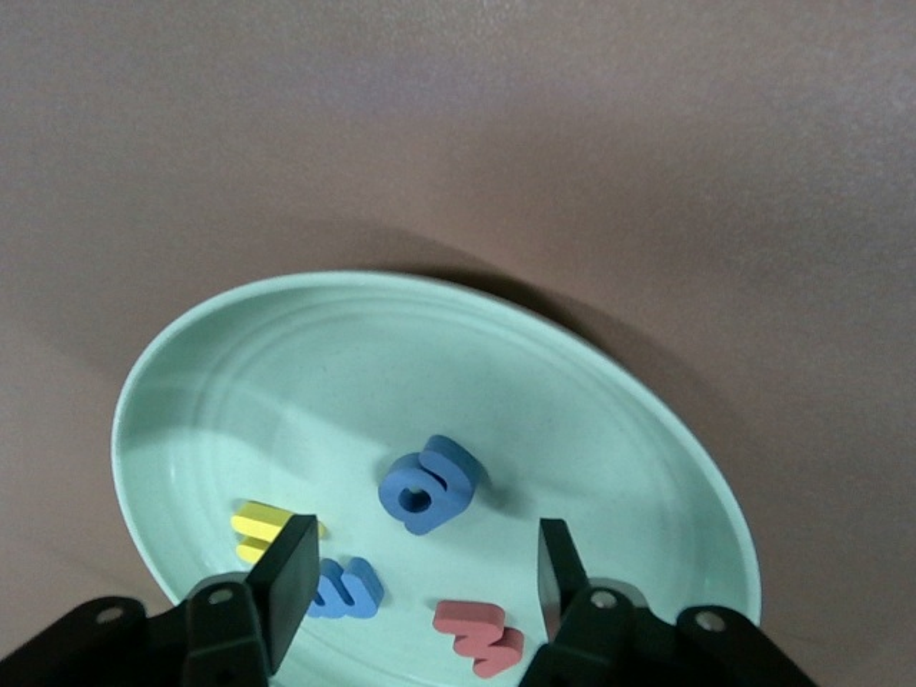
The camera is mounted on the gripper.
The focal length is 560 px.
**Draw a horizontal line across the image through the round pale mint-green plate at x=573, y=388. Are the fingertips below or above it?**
below

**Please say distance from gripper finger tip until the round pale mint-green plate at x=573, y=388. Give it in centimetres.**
6.7cm

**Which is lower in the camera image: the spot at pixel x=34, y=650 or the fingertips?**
the spot at pixel x=34, y=650

